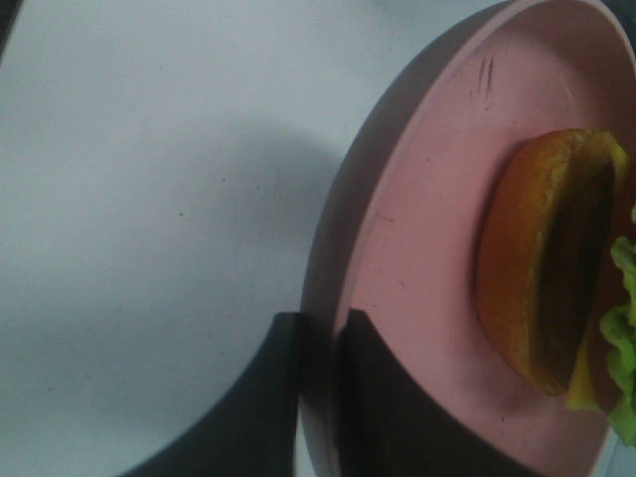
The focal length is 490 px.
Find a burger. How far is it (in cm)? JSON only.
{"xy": [556, 269], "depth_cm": 15.8}
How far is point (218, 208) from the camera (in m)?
0.307
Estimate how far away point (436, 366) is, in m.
0.166
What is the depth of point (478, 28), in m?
0.117
